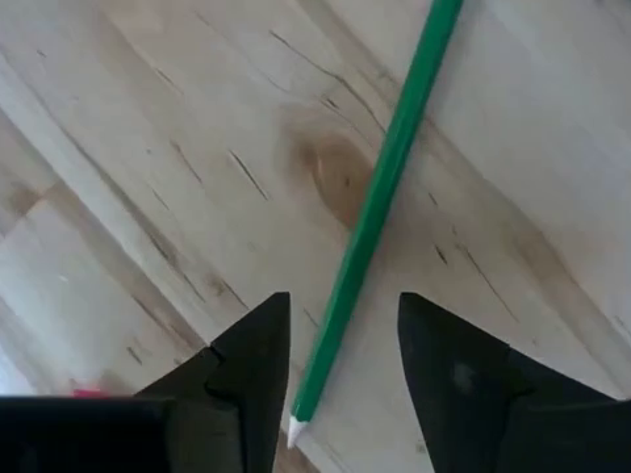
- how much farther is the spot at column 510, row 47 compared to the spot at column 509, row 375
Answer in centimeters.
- 5.0 cm
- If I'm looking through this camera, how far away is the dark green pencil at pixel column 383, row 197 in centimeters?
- 12.2 cm
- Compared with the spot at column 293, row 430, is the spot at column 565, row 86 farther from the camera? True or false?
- false
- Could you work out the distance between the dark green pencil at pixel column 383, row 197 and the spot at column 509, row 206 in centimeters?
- 3.6 cm
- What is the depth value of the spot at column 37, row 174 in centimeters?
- 13.3 cm
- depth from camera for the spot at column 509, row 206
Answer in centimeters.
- 12.1 cm
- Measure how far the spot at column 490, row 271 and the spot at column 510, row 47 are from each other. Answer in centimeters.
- 6.2 cm
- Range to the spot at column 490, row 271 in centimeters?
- 12.4 cm
